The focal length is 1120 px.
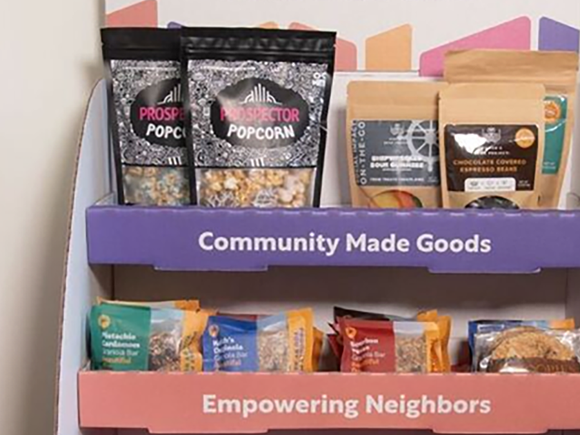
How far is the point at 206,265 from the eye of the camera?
1153mm

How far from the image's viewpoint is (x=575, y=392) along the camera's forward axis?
42.8 inches

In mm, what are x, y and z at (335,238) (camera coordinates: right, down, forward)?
(47, 22, 1149)

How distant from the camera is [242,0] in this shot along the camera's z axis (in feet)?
4.30

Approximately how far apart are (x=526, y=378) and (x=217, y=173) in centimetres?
39

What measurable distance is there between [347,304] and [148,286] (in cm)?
24

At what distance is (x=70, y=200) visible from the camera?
1175mm

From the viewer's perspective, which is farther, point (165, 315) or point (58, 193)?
point (58, 193)

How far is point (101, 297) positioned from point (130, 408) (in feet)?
0.67

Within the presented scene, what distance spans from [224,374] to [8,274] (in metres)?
0.38

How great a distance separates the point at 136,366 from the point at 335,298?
0.98 ft

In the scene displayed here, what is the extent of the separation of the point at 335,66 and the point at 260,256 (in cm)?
28

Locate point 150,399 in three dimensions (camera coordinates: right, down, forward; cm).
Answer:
(-13, 18, 109)

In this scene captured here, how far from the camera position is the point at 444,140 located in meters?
1.21

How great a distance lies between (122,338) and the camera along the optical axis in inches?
44.8

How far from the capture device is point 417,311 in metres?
1.34

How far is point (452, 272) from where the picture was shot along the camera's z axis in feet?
3.91

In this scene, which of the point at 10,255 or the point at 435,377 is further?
the point at 10,255

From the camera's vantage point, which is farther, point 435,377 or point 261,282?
point 261,282

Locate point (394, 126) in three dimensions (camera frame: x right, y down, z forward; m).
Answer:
(0.12, -0.10, 1.24)

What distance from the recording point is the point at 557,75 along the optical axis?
1.24 meters
